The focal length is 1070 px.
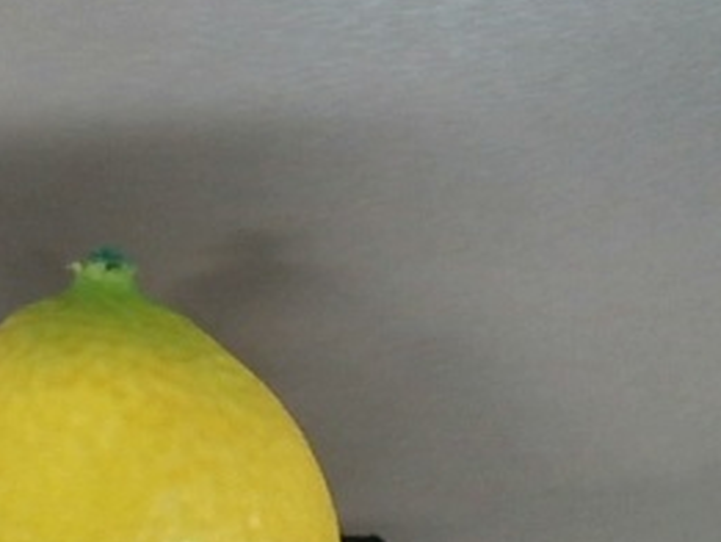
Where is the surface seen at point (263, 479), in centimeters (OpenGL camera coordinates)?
(-1.2, -2.5, -13.0)

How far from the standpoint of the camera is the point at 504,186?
0.16m

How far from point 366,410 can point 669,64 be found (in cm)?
6.7

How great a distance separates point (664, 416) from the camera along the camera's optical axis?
172 millimetres

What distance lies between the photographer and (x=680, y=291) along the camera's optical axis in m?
0.17

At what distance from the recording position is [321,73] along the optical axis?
15.5 centimetres

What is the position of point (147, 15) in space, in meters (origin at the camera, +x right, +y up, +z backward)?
(-0.030, 0.037, -0.149)

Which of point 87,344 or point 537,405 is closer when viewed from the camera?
point 87,344

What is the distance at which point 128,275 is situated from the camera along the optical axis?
147 mm

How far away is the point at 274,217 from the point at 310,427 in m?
0.03

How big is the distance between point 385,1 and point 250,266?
0.142ft

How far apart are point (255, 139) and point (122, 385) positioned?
1.77 inches

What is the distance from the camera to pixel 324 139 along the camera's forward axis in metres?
0.16

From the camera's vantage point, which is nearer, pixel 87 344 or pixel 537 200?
pixel 87 344

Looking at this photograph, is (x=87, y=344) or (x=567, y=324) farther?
(x=567, y=324)

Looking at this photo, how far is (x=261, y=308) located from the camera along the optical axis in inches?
6.35

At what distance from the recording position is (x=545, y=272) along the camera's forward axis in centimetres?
16.5

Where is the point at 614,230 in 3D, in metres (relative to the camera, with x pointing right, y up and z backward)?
(0.037, 0.006, -0.165)

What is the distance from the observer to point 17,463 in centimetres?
12.0

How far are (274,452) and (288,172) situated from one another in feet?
0.14

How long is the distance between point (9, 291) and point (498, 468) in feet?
0.26
